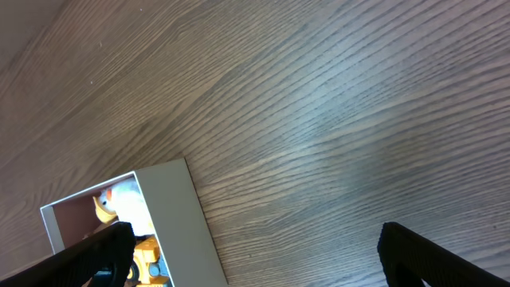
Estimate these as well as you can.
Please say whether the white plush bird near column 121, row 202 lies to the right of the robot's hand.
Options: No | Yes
No
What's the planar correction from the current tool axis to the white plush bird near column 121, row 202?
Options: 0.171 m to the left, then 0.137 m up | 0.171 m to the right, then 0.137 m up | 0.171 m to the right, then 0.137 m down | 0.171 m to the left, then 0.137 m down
0.171 m to the left, then 0.137 m down
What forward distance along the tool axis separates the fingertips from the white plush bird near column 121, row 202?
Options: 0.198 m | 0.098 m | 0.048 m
0.198 m
